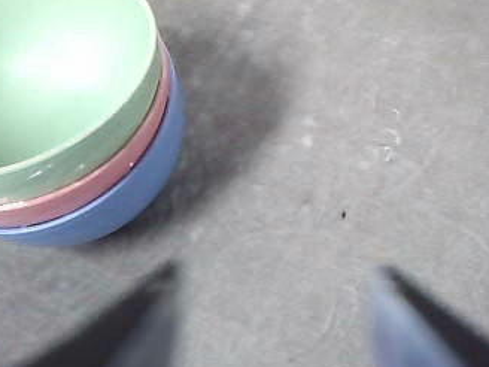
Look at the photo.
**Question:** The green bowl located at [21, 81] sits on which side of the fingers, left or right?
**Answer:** left

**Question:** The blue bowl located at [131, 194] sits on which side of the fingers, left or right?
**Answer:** left

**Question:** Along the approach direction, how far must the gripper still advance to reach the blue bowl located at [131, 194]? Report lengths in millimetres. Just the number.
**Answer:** 196

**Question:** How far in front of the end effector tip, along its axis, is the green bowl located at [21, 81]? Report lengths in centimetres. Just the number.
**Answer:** 28.7

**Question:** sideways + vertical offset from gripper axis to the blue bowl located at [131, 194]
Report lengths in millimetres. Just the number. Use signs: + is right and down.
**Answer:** (-74, 75)

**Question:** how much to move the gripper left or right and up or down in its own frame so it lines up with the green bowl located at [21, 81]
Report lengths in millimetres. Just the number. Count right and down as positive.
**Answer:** (-157, 40)

